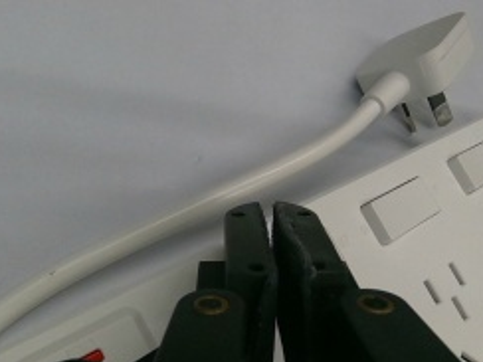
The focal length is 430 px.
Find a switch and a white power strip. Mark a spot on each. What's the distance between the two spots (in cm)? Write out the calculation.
Switch: at (404, 206), depth: about 13.5 cm
White power strip: at (470, 230), depth: about 14.2 cm
Gap across the image: about 2.6 cm
Depth gap = 14.2 - 13.5 = 0.7 cm
Straight-line distance = sqrt(gap across the image^2 + depth gap^2) = sqrt(2.6^2 + 0.7^2) = 2.7 cm
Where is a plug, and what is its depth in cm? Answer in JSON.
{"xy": [428, 54], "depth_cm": 14.7}
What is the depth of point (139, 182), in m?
0.14
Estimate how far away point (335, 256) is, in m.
0.09
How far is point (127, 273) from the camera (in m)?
0.13
